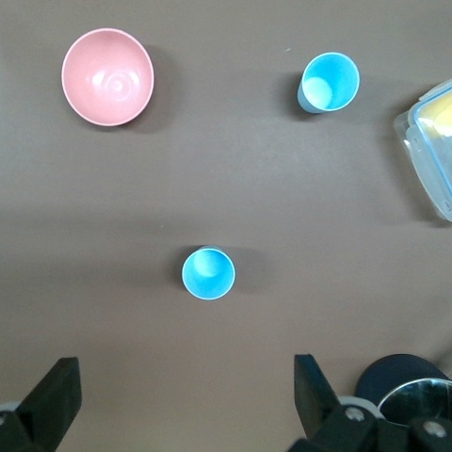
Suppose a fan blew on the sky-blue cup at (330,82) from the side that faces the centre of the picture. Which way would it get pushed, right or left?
right
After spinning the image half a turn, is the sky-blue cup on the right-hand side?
no
